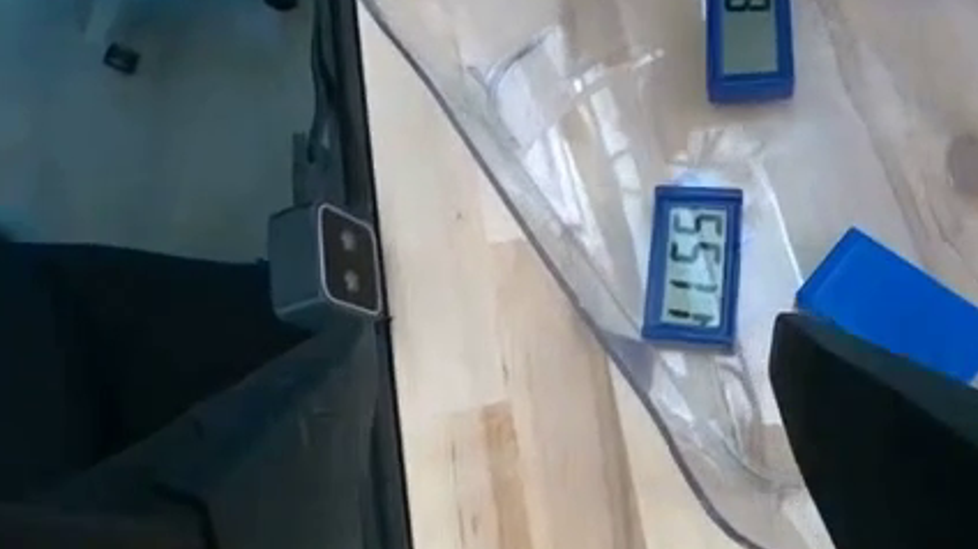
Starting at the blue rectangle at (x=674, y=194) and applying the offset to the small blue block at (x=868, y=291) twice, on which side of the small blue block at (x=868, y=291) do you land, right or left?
Right.
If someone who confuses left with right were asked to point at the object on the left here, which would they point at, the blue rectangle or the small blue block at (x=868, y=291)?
The small blue block.
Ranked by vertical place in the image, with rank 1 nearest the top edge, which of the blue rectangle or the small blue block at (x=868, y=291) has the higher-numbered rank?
The small blue block.
